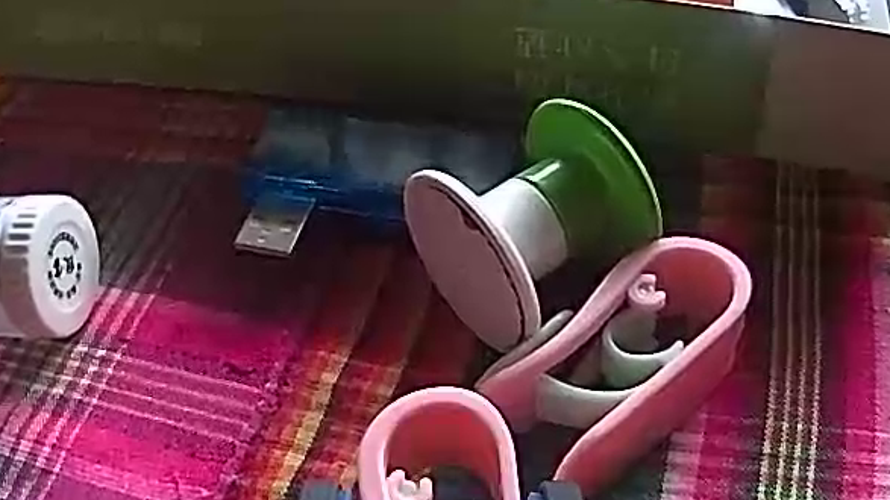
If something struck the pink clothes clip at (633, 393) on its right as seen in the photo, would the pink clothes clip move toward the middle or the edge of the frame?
The middle.
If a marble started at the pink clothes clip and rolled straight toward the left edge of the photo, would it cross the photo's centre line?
Yes.
